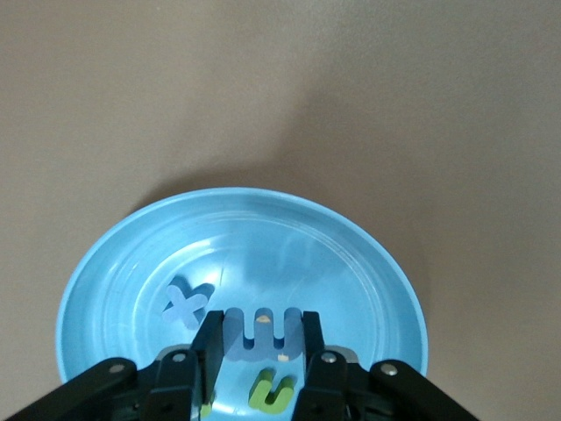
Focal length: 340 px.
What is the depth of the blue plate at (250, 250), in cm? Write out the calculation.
True size ≈ 16.9 cm
Opposite edges: (67, 286), (406, 279)
Size in pixels = √((406 − 67)² + (286 − 279)²) = 339 px
Depth = focal length × true size ÷ size in pixels = 340 × 16.9 ÷ 339 = 16.9 cm
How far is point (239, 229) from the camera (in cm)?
18.3
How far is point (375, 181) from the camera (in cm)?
18.4
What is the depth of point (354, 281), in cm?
18.8
